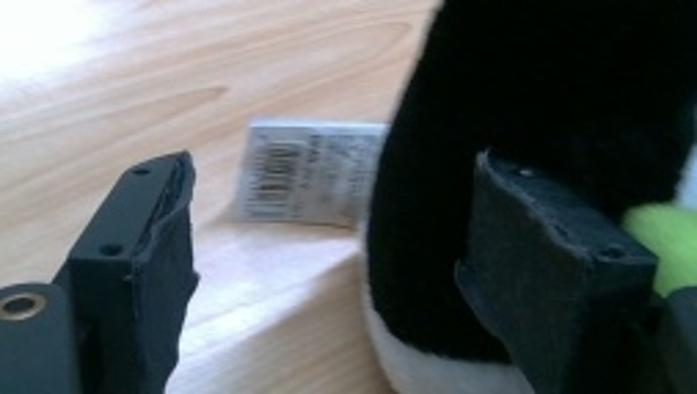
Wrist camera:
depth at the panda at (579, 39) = 10.5 centimeters
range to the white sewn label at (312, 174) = 18.0 centimeters
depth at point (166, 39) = 21.1 centimeters
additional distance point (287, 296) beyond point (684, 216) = 7.6 centimeters
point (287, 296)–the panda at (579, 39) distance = 10.3 centimeters
